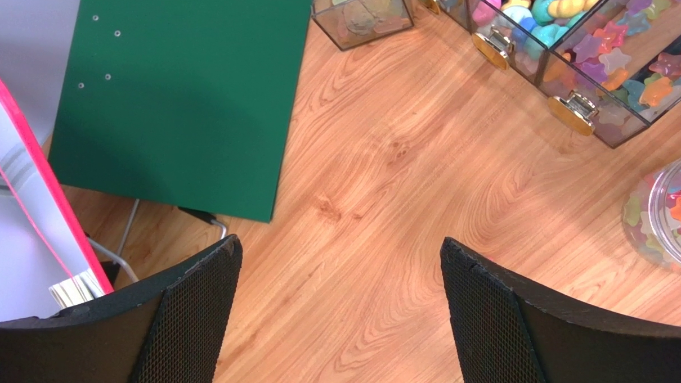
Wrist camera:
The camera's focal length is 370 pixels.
depth check: the spot at pixel (5, 69) vs the spot at pixel (100, 22), which is farther
The spot at pixel (5, 69).

Is the spot at pixel (219, 360) farther from the camera than the spot at pixel (61, 202), or is it the other way around?
The spot at pixel (219, 360).

Report the depth value at the spot at pixel (189, 44).
16.6 inches.

the depth at the spot at pixel (563, 63)?
9.7 inches.

how far between the spot at pixel (5, 69) and the spot at pixel (189, 44)
11.6 inches.

How far away from the viewer does the spot at pixel (658, 209) sit?
9.0 inches.

Measure the straight-line distance from the spot at pixel (100, 22) to the spot at pixel (61, 202).
12.6 inches.

Between the spot at pixel (219, 360) and the spot at pixel (563, 63), how far is it?
16.6 inches.

